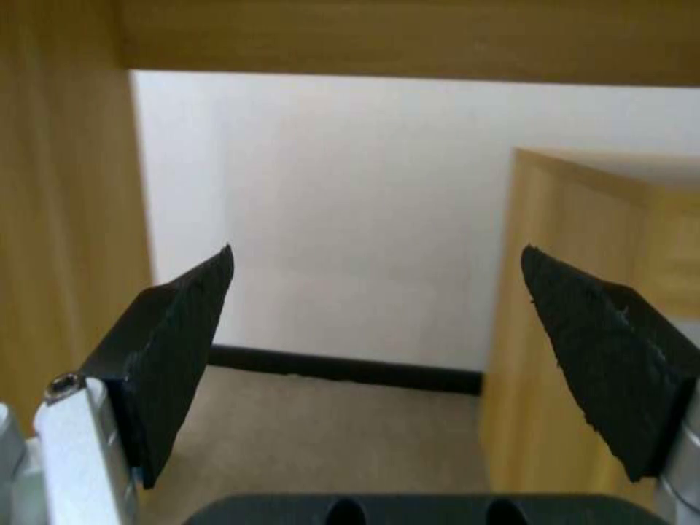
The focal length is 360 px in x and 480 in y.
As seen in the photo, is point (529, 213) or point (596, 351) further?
point (529, 213)

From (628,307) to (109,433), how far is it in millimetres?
119

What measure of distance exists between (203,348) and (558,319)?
10.5 centimetres

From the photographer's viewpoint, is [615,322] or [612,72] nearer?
[615,322]

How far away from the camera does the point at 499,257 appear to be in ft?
2.675

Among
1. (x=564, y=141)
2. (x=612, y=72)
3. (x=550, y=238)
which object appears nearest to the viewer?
(x=612, y=72)

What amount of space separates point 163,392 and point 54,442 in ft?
0.073

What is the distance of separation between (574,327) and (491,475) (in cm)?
73.5

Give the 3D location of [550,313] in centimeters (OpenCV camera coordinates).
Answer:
(6.1, 1.2, 10.9)

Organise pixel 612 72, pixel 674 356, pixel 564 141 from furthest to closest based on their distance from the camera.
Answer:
pixel 564 141 → pixel 612 72 → pixel 674 356

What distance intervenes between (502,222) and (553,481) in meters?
0.433

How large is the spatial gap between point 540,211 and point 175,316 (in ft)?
1.954

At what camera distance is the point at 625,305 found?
3.40 inches

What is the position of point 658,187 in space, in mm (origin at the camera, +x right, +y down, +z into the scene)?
(277, -49, 317)

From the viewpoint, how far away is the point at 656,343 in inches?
3.00

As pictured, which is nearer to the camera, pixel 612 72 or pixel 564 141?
pixel 612 72

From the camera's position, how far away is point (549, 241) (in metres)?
0.529

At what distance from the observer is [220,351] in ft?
3.045

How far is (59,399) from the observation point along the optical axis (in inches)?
2.62

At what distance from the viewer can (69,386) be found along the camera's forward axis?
0.069m

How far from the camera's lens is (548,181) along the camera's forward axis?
0.539 m

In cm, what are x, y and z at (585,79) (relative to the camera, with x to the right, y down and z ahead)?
(26.3, -15.2, 39.5)

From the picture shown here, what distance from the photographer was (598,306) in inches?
3.52
